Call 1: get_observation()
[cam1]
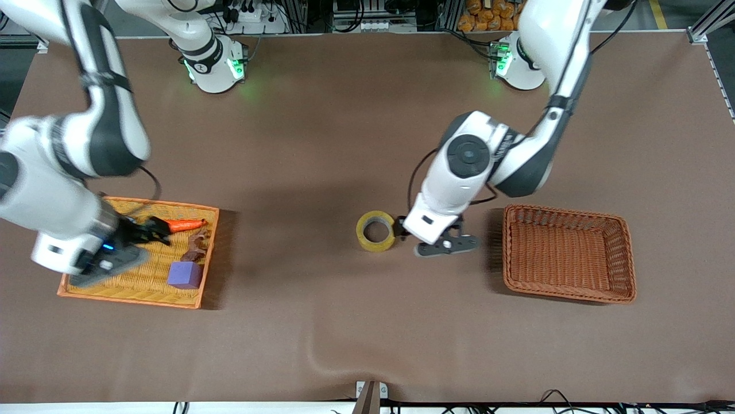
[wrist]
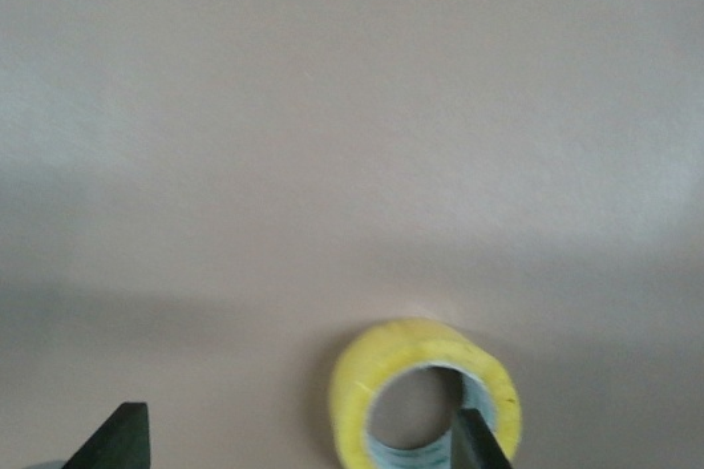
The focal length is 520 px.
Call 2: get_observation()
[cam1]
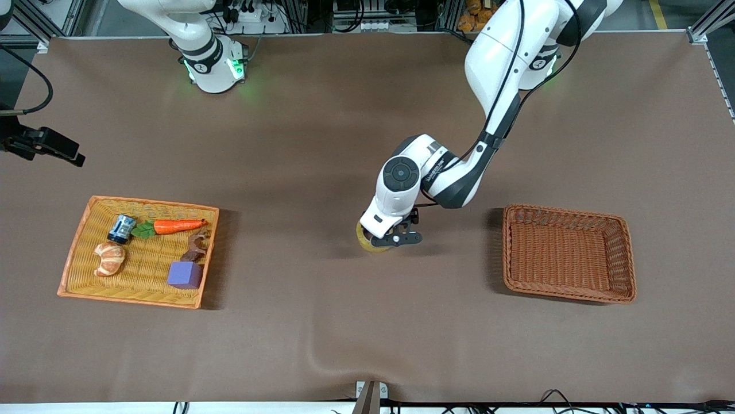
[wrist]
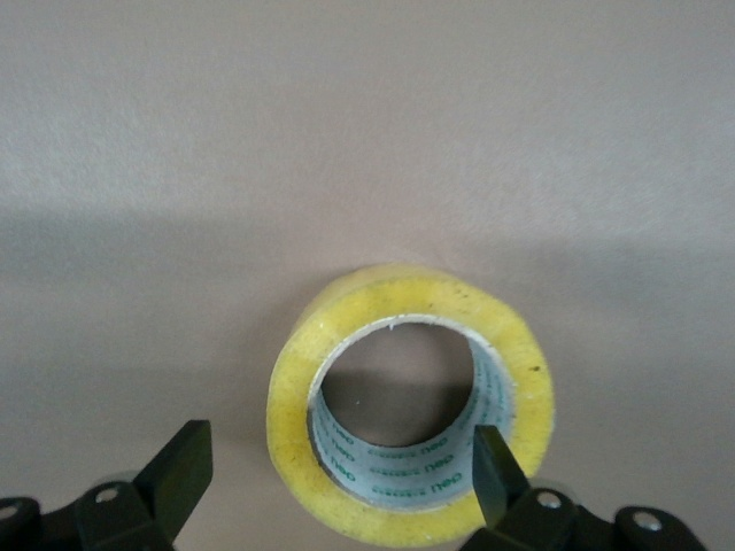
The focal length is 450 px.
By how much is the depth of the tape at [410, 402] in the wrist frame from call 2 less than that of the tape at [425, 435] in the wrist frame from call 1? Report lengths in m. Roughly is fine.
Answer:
0.14 m.
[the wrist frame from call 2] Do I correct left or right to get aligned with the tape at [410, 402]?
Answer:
Right.
